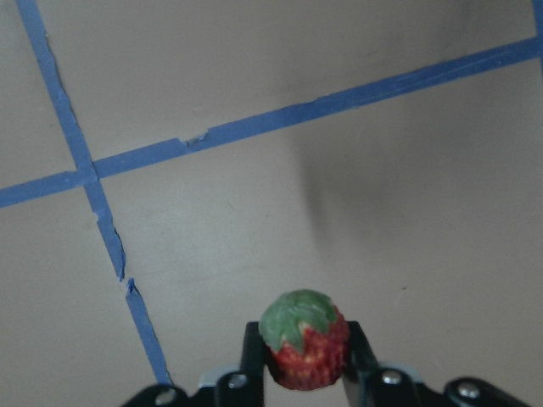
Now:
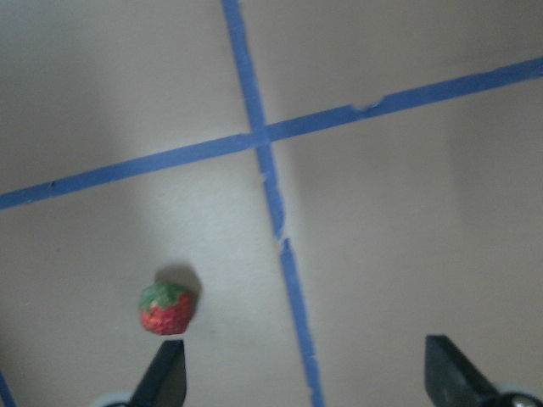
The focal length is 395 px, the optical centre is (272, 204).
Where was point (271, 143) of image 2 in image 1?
[100, 180]
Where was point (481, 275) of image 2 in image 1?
hidden
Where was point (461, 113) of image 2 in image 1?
[288, 143]
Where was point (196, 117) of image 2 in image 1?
[16, 156]
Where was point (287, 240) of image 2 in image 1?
[131, 280]
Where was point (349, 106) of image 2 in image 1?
[176, 140]
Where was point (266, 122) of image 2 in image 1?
[92, 158]
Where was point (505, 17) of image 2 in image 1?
[318, 46]
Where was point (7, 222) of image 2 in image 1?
out of view
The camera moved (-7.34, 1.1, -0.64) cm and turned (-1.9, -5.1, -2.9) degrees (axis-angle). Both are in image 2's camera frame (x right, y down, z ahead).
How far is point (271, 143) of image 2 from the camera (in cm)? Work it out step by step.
Match in image 1: (100, 180)
Lens distortion: small
Without the rotation = (100, 180) rotated by (1.9, 5.1, 2.9) degrees = (142, 160)
Disparity in x = 142 - 271 = -129 px
Pixels from centre = 142 - 272 = -130 px
Depth = (focal length * move right - pixels from centre * move ahead) / disparity = (395 * (-7.34) - (-130) * (-0.64)) / (-129) = (-2899.3 - 83.2) / (-129) = -2982.5 / (-129) = 23.1 cm
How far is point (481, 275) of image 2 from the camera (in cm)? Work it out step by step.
Match in image 1: hidden, so can't triangulate
Depth by eye: about 23.6 cm
